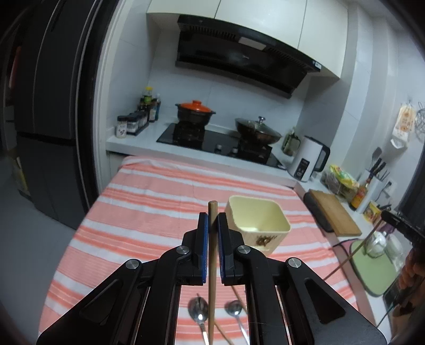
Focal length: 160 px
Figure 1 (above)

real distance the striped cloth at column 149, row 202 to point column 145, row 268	46.5 cm.
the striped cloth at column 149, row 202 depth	50.5 cm.
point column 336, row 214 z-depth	57.9 cm.
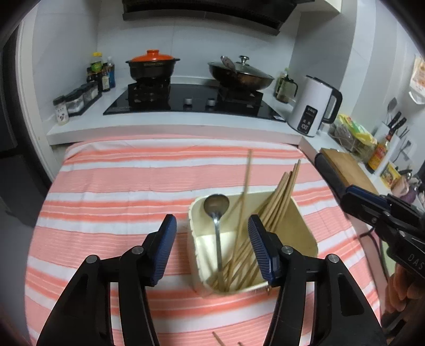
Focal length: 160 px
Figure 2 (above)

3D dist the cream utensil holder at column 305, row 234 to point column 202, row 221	16.2 cm.
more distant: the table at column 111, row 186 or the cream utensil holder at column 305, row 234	The table.
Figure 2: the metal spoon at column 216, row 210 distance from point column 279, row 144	49.4 cm.
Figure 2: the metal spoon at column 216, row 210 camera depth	22.3 cm.
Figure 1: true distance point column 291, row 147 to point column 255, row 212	99.3 cm.
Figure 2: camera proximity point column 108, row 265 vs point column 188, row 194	Point column 108, row 265.
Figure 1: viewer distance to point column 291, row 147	124.5 cm.
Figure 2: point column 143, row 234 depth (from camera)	28.2 cm.
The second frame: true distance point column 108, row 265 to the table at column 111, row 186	33.2 cm.
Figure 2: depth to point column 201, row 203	21.9 cm.
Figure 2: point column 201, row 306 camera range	20.7 cm.
